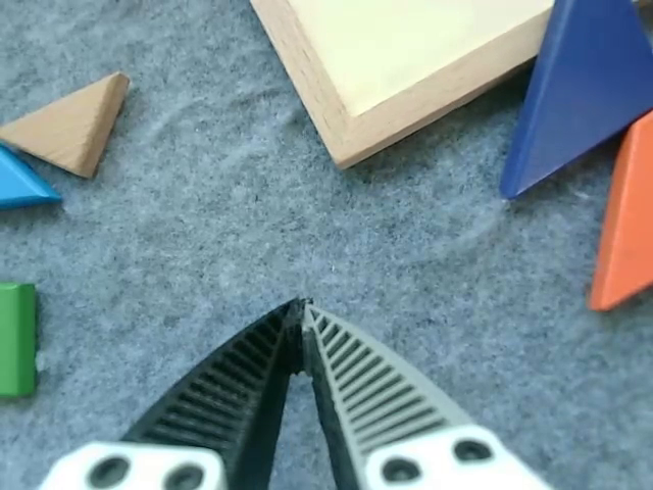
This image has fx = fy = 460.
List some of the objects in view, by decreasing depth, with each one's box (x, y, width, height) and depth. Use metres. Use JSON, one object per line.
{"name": "blue triangle block", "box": [0, 145, 61, 64], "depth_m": 0.144}
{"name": "green block", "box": [0, 283, 36, 114], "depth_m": 0.143}
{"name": "wooden triangle block", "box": [0, 72, 130, 106], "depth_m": 0.142}
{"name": "wooden tray", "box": [251, 0, 302, 168], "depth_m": 0.132}
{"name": "blue triangle block", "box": [500, 0, 153, 198], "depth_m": 0.112}
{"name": "orange block", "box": [589, 112, 64, 198], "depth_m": 0.111}

